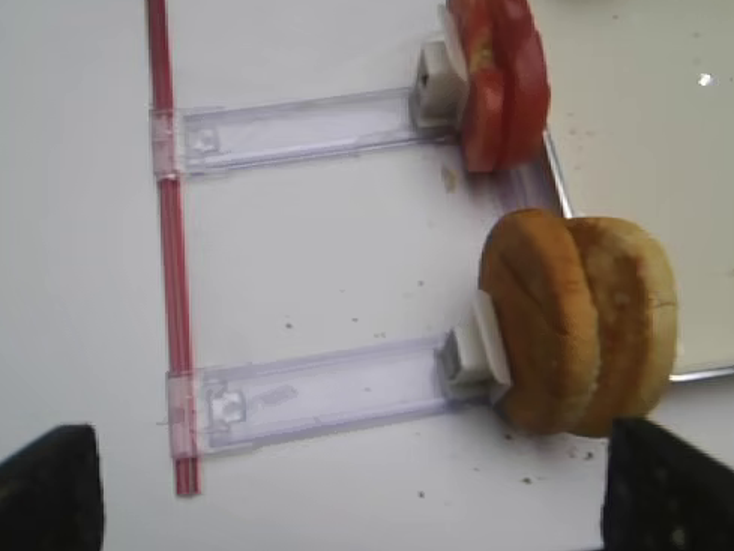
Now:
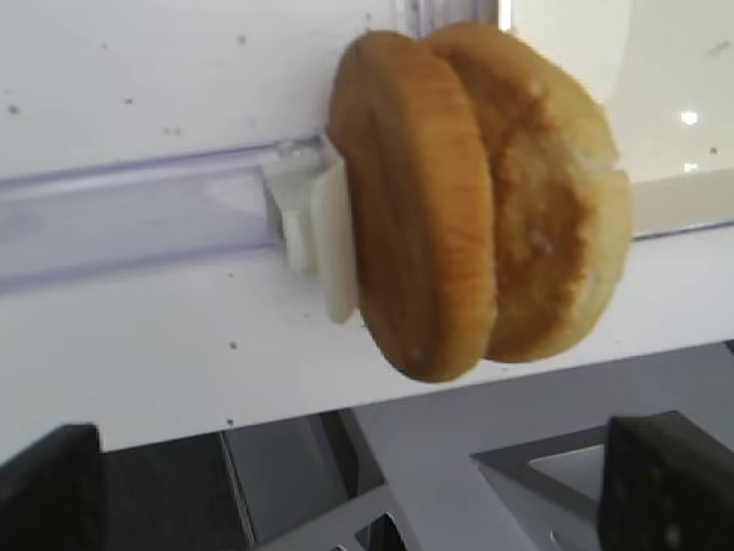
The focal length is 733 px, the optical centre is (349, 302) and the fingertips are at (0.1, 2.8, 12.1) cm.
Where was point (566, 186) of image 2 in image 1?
[624, 255]
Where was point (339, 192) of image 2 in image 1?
[490, 304]
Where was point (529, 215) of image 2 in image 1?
[610, 287]
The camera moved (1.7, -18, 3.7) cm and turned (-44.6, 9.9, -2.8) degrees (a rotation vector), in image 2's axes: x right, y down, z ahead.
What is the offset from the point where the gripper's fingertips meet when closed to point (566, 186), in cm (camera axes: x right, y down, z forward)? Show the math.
Same point in image 1: (624, 255)
Lens distortion: small
Corrected for the turn = (624, 255) rotated by (44.6, -9.9, 2.8) degrees = (593, -468)
Parallax in y = -468 − 186 = -654 px
Pixels from centre = -468 − 302 = -770 px
Depth = (focal length × move down − pixels from centre × move ahead) / parallax = (733 × (-18) − (-770) × 3.7) / (-654) = (-13194 − (-2849)) / (-654) = -10345 / (-654) = 15.8 cm
Right of the camera = (x − centre x) × depth / focal length = (566 − 349) × 15.8 / 733 = 4.7 cm
Down from the camera = (y − centre y) × depth / focal length = (186 − 302) × 15.8 / 733 = -2.5 cm
From the fingertips = (right, down, depth) − fingertips = (4.7, -2.5, 15.8) − (0.1, 2.8, 12.1) = (4.6, -5.3, 3.7) cm
Would closing now pinch that exact spot? no
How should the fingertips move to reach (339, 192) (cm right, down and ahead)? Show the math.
Same point in image 1: (490, 304)
Lens distortion: small
Corrected for the turn = (490, 304) rotated by (44.6, -9.9, 2.8) degrees = (401, -401)
Parallax in y = -401 − 192 = -593 px
Pixels from centre = -401 − 302 = -703 px
Depth = (focal length × move down − pixels from centre × move ahead) / parallax = (733 × (-18) − (-703) × 3.7) / (-593) = (-13194 − (-2601.1)) / (-593) = -10592.9 / (-593) = 17.9 cm
Right of the camera = (x − centre x) × depth / focal length = (339 − 349) × 17.9 / 733 = -0.2 cm
Down from the camera = (y − centre y) × depth / focal length = (192 − 302) × 17.9 / 733 = -2.7 cm
From the fingertips = (right, down, depth) − fingertips = (-0.2, -2.7, 17.9) − (0.1, 2.8, 12.1) = (-0.3, -5.5, 5.8) cm
Would closing now pinch that exact spot? no
